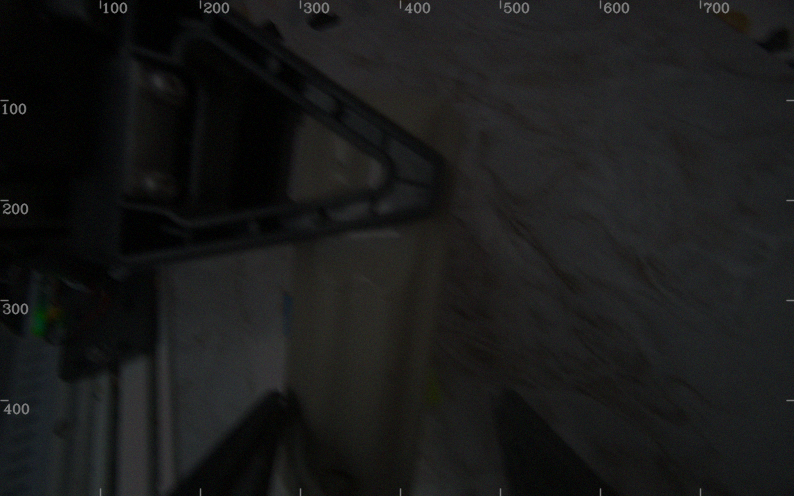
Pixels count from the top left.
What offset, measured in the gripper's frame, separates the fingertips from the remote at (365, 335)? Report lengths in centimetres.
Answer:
0.6 cm left, 2.9 cm up and 0.0 cm back
